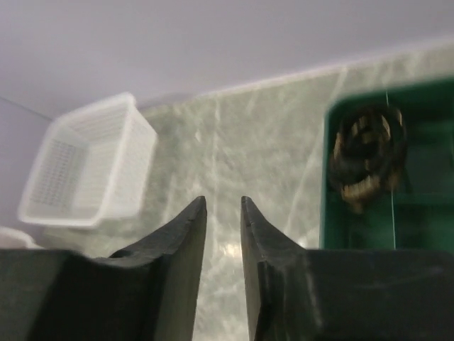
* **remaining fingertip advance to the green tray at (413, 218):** 75 millimeters
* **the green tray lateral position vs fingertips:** right: 207 millimeters
